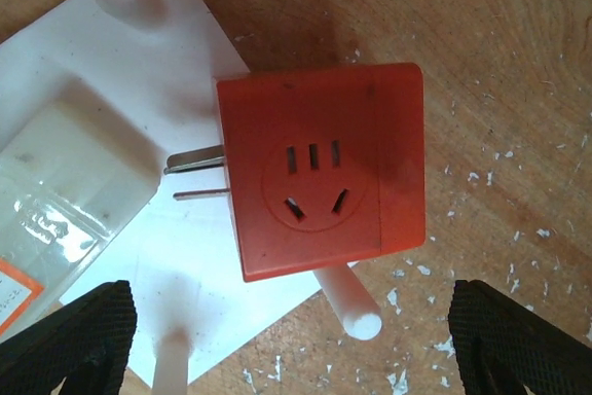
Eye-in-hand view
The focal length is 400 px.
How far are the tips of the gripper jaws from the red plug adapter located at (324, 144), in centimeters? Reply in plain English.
The straight-line distance between the gripper tips and the red plug adapter located at (324, 144) is 4.2 cm.
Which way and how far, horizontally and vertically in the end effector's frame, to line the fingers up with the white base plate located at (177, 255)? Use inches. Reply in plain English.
In the end effector's frame, pointing the fingers straight at the white base plate located at (177, 255) calls for a shift of 2.0 in left and 1.6 in down.
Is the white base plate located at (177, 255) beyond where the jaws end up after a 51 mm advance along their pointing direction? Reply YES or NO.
YES
